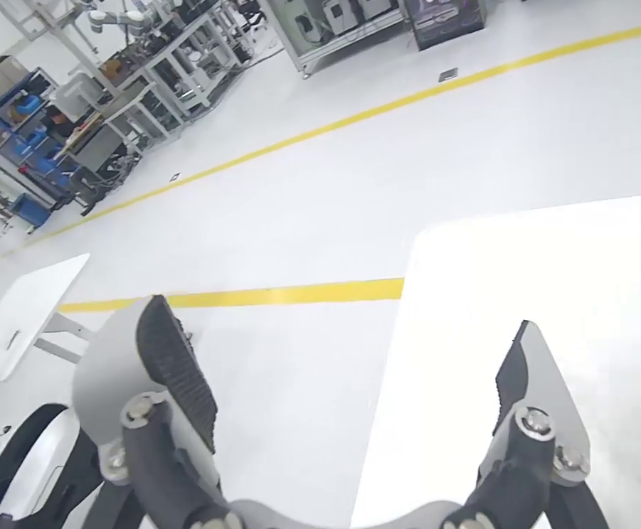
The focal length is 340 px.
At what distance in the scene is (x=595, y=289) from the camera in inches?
16.13

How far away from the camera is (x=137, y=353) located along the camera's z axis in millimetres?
86

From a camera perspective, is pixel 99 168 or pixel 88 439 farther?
pixel 99 168

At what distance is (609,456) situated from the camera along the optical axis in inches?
11.71

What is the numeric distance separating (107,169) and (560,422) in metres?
5.85

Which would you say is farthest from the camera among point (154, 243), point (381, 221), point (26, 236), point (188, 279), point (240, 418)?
point (26, 236)

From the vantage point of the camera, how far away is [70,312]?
9.600ft

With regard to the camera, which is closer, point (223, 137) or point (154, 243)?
point (154, 243)

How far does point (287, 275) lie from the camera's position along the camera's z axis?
1773 mm

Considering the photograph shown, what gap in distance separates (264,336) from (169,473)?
1558 millimetres

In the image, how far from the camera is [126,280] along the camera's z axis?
8.982ft

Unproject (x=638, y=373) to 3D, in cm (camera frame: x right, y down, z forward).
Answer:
(35.5, 11.8, 32.9)

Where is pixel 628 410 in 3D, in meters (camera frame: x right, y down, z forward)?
(0.331, 0.154, 0.313)

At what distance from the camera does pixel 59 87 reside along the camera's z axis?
459.0cm

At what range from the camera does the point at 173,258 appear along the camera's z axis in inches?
100.43

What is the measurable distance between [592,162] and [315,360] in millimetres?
1335

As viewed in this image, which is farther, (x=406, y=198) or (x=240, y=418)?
(x=406, y=198)

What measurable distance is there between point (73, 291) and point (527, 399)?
387.6 cm

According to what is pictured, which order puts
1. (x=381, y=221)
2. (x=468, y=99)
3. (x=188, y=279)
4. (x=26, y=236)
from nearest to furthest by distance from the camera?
(x=381, y=221) → (x=468, y=99) → (x=188, y=279) → (x=26, y=236)

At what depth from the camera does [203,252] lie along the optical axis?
2369mm

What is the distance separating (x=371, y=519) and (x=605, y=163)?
4.934 feet

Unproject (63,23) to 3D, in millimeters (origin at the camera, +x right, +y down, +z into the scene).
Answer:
(-3187, -2997, 4481)

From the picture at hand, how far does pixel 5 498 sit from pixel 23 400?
135.7cm
